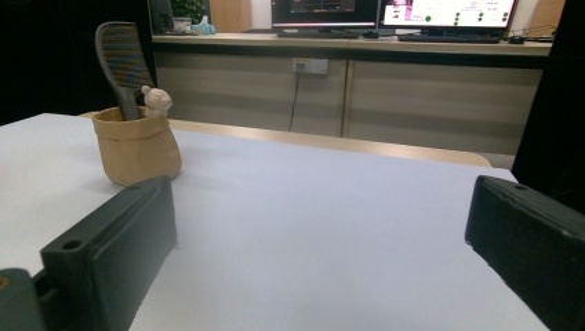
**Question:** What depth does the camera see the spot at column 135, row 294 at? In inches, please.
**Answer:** 2.6

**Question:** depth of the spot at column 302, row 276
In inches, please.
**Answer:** 8.7

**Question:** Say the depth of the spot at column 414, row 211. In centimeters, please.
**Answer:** 29.2

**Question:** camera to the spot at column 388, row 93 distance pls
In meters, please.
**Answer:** 1.414

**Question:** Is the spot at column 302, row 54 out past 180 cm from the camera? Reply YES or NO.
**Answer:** NO

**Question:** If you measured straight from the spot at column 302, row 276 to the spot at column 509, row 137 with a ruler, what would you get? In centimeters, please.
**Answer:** 147.1

